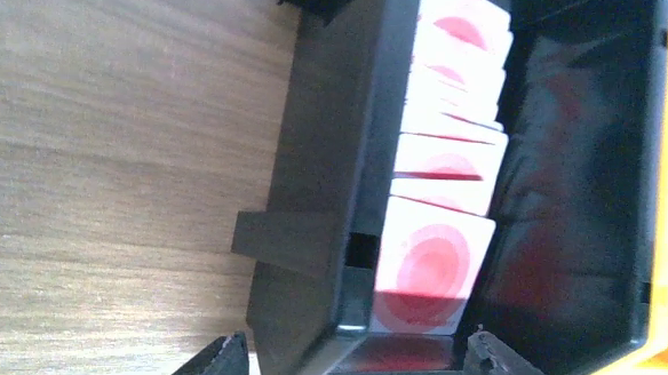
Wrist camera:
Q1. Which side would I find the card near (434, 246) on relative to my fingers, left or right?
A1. right

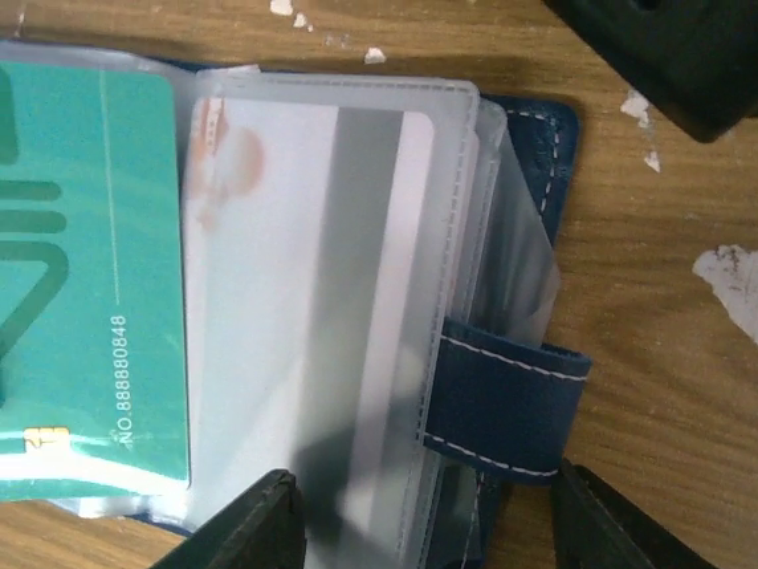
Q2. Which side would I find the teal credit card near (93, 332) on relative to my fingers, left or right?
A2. left

